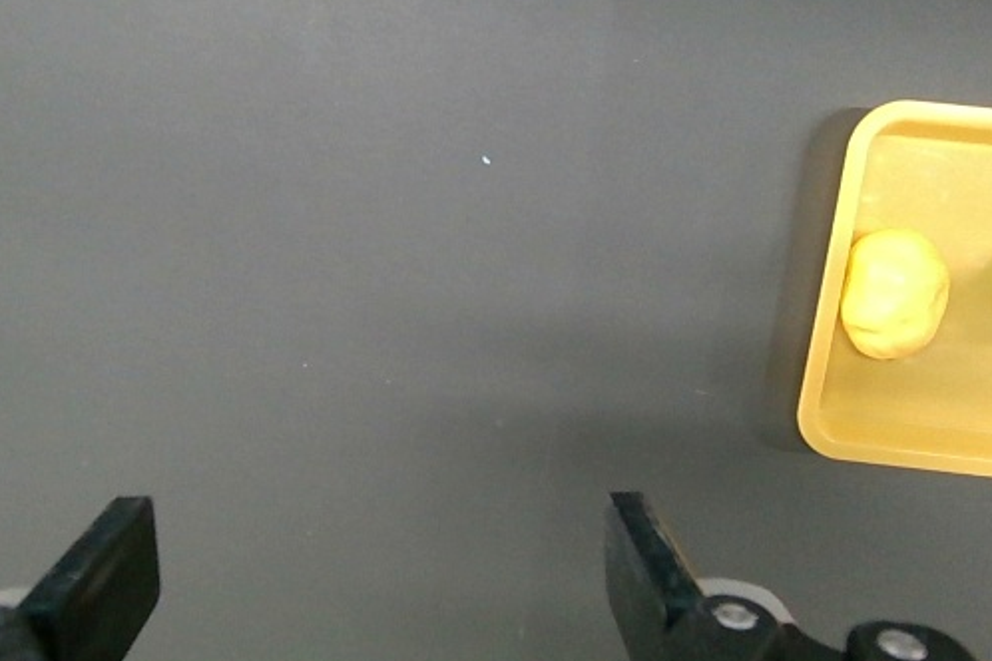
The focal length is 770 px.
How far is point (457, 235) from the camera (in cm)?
58.7
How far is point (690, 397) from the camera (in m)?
0.596
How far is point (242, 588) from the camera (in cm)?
64.7
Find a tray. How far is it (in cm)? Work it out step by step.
Pixel: (969, 176)
Edge pixels: (928, 468), (963, 106)
Apparent span = √((963 - 928)² + (468 - 106)²) = 364 px
True span ≈ 26.2 cm
Depth = focal length · true span / apparent span = 770 · 26.2 / 364 = 55.4 cm
